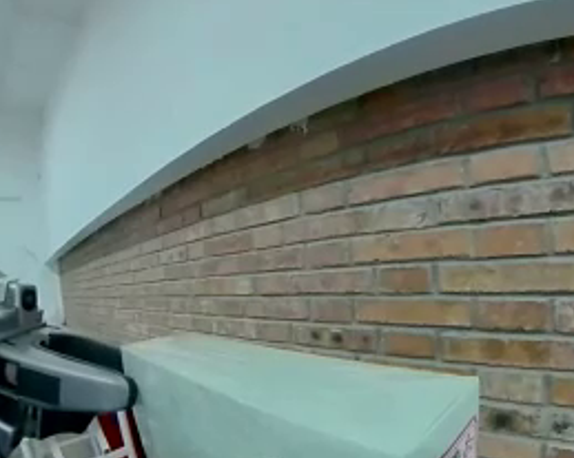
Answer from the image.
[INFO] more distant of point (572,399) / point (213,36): point (213,36)
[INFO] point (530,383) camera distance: 37.8 centimetres
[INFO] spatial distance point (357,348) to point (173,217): 84.8 centimetres
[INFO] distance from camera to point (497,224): 44.4 centimetres
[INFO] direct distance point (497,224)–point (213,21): 80.1 centimetres
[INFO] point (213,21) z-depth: 81.2 centimetres
